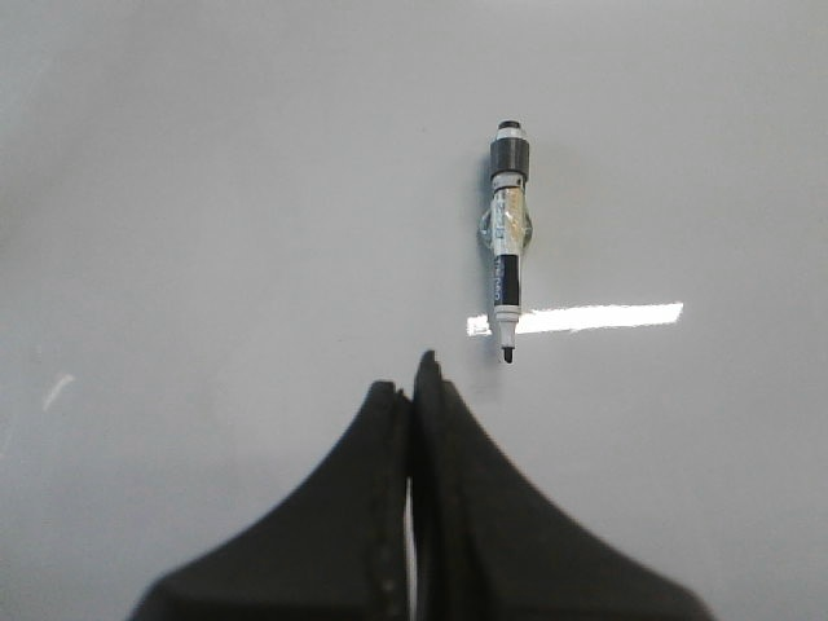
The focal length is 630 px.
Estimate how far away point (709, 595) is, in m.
0.34
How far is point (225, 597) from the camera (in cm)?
5.3
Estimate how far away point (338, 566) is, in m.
0.06
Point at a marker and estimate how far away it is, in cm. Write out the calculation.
Pixel: (507, 225)
Opposite edges: (505, 120), (505, 360)
Apparent size = 360 − 120 = 240 px
True size ≈ 13.5 cm
Distance = focal length × true size / apparent size = 630 × 13.5 / 240 = 35.4 cm
